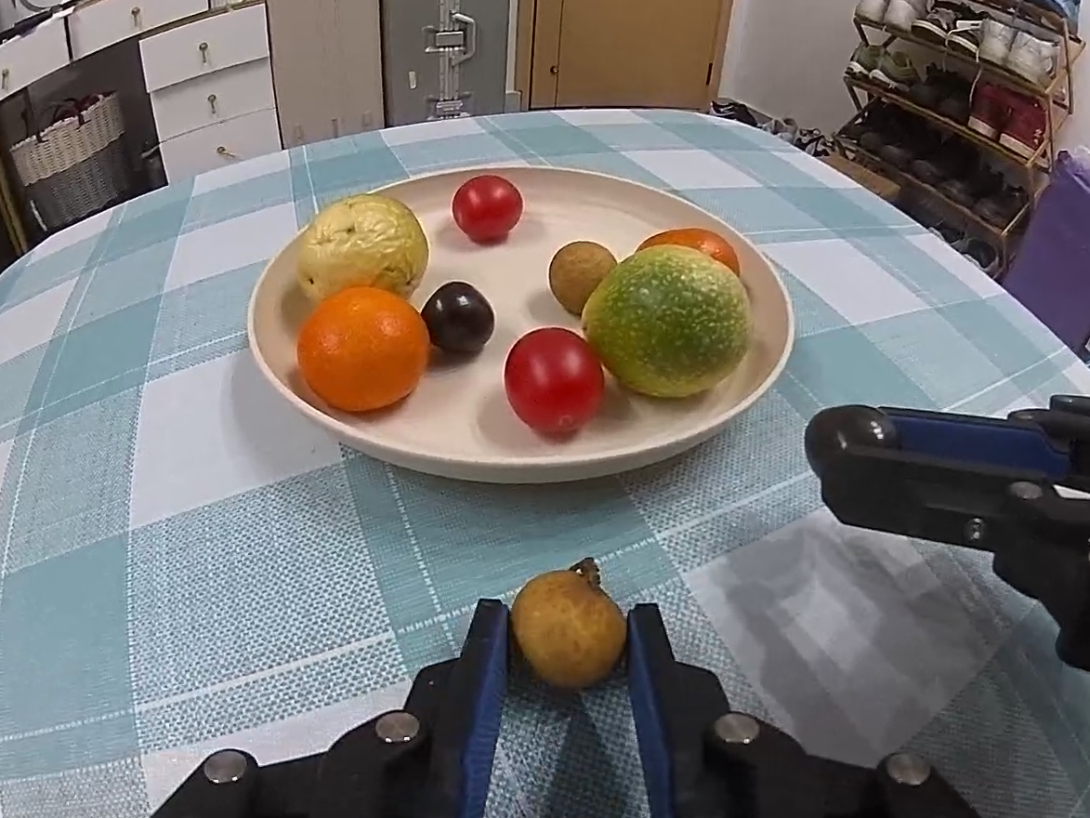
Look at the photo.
As seen in the frame, should the shoe rack at [953, 72] be carried up or down to reach the small brown longan at [566, 641]? down
Which horizontal direction does the small brown longan at [566, 641] take toward the shoe rack at [953, 72] in this image, right or left? right
Is the small brown longan at [566, 641] positioned nearer to the camera than the shoe rack at [953, 72], or farther away from it? Answer with closer or farther. closer
